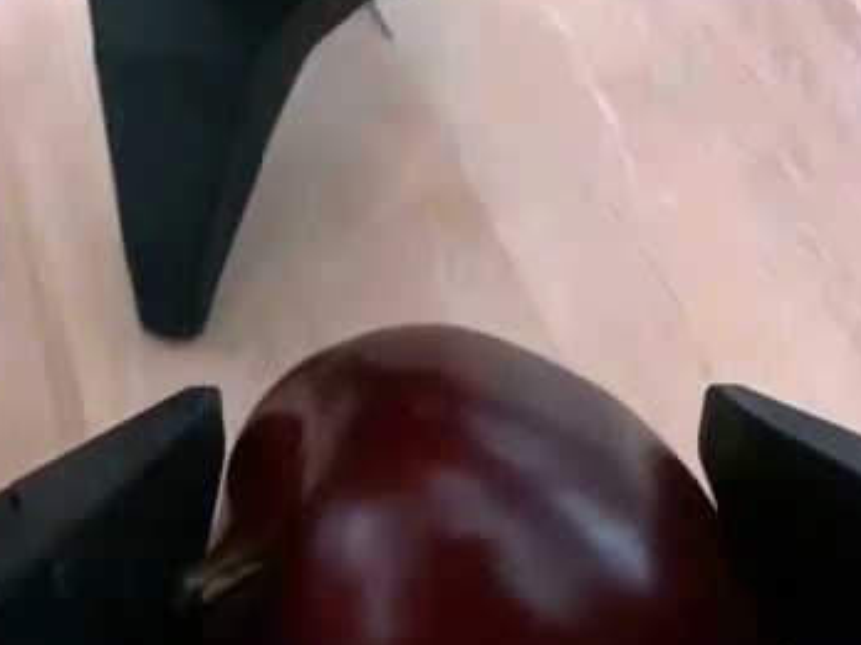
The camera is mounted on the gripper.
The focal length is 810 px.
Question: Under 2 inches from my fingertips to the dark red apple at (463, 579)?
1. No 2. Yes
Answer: 2. Yes

